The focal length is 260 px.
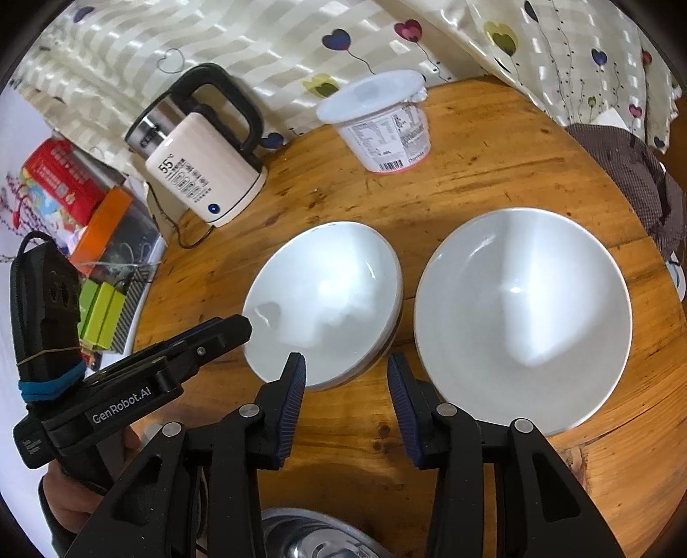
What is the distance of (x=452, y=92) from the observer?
0.992 ft

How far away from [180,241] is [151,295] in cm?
13.3

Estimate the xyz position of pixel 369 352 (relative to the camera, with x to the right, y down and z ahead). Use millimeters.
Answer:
(12, 29, 121)

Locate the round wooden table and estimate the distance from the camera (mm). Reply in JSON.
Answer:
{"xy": [494, 180], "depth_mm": 198}

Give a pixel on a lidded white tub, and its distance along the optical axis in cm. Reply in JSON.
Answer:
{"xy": [382, 125], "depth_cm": 20.3}

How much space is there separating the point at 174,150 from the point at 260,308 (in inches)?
11.46

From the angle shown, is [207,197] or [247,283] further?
[207,197]

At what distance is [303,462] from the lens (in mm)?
166

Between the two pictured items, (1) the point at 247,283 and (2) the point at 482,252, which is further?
(1) the point at 247,283

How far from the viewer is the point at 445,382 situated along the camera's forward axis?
99 millimetres

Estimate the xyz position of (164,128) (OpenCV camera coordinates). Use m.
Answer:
(-0.258, -0.235, 0.260)

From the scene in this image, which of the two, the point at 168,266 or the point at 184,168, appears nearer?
the point at 184,168

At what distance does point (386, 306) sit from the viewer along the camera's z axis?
0.421ft

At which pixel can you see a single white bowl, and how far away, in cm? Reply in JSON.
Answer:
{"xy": [524, 313], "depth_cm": 12.5}

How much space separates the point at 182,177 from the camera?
31.0cm

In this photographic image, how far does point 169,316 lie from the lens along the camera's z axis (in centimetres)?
36.1

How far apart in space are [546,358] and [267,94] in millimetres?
491

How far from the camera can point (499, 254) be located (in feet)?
0.40

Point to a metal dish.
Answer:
[309,537]

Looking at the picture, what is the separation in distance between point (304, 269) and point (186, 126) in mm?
298

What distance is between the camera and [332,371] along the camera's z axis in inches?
4.97

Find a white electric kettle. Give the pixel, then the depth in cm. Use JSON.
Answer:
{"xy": [202, 176], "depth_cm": 32.2}
